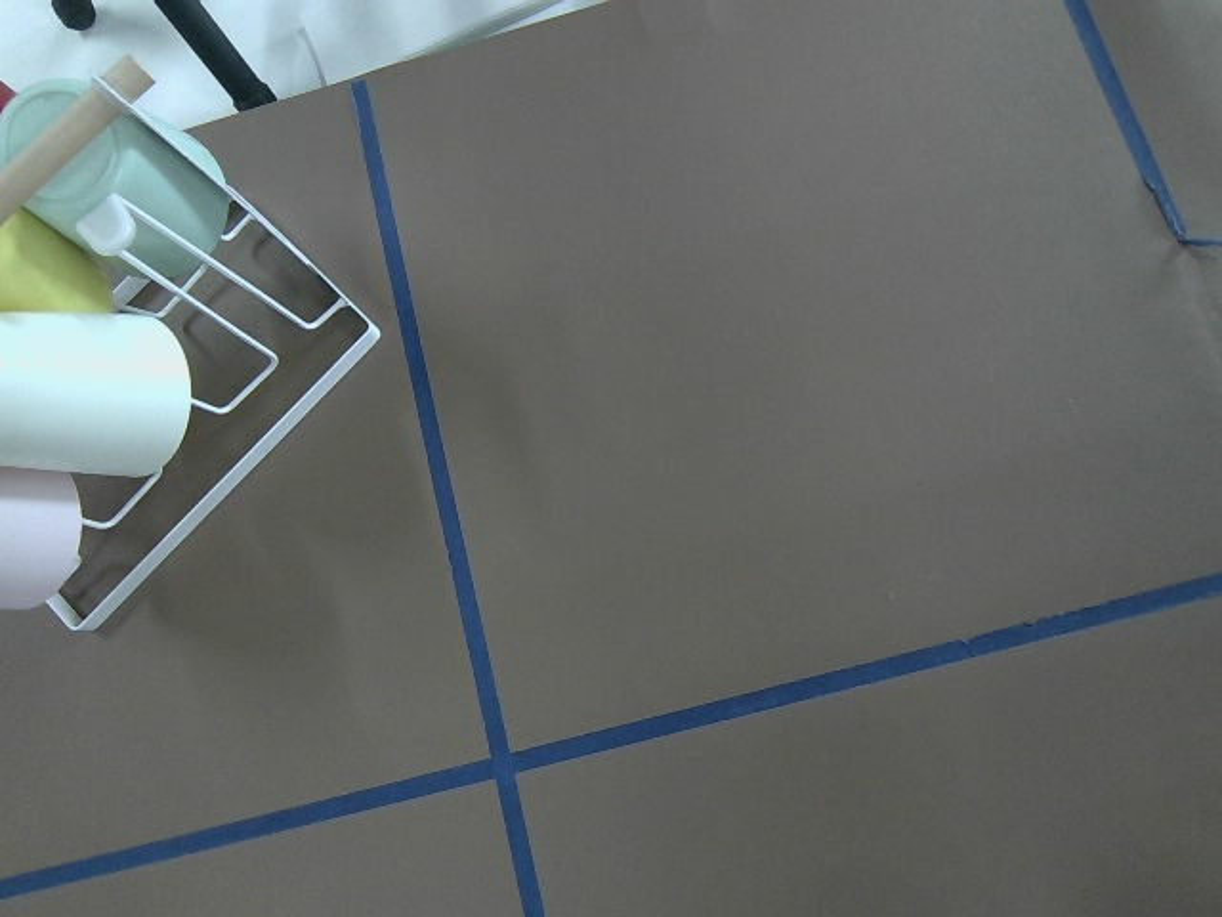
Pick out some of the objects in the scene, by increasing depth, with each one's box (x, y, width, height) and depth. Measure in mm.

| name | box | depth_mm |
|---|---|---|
| wooden stick | [0, 55, 153, 169] | 335 |
| white cup | [0, 313, 191, 165] | 365 |
| yellow cup | [0, 210, 113, 103] | 375 |
| white cup | [0, 468, 82, 141] | 380 |
| light green cup | [0, 78, 229, 199] | 383 |
| white wire dish rack | [48, 168, 332, 464] | 497 |

